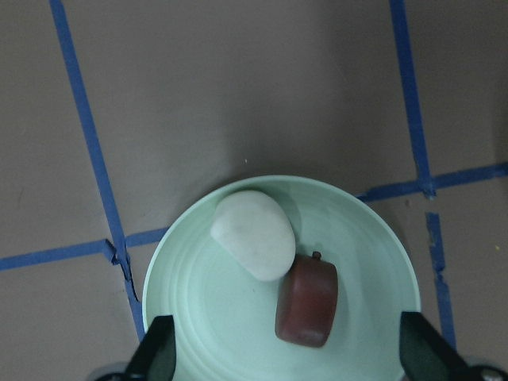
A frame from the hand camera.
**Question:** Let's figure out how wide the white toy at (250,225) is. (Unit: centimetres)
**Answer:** 6.3 cm

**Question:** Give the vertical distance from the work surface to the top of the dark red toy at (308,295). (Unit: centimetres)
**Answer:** 5.2 cm

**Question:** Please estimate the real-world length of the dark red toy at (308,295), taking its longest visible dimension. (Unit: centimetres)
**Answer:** 6.3 cm

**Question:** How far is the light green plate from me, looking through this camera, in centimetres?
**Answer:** 29.0 cm

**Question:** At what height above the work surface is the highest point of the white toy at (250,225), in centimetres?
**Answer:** 4.6 cm

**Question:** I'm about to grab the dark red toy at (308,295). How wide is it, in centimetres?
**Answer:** 4.0 cm

